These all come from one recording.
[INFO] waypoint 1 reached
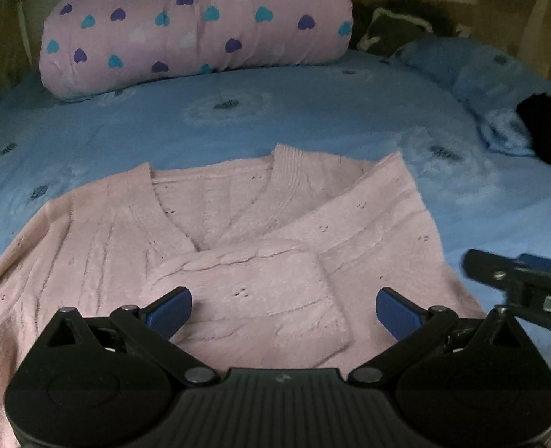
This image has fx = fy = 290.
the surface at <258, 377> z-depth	2.3 inches
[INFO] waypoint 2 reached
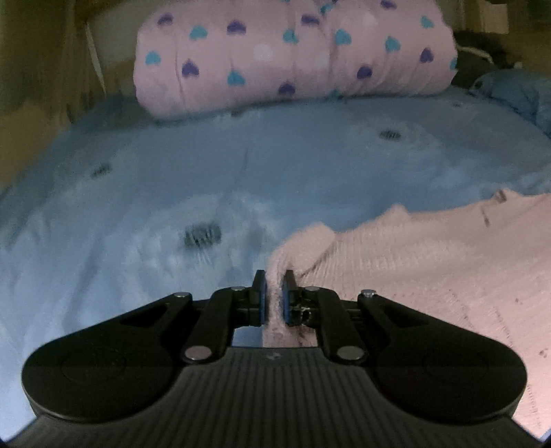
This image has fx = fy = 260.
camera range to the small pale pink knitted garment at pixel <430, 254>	7.2 inches
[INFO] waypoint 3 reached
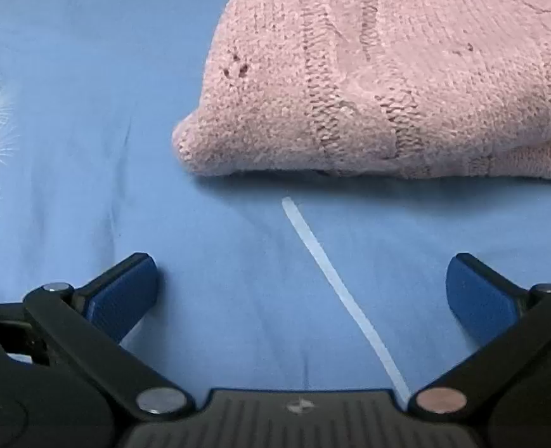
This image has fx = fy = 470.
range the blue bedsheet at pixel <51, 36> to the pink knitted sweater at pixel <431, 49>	9.1 inches
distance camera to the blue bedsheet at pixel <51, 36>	10.1 inches
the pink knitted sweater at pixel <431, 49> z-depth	5.4 inches
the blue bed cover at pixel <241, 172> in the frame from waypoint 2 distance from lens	14.2 inches
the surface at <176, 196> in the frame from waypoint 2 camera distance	13.1 inches
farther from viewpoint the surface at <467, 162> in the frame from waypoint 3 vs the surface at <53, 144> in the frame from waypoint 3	the surface at <53, 144> in the frame from waypoint 3
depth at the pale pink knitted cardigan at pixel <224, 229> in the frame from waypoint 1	10.0 inches
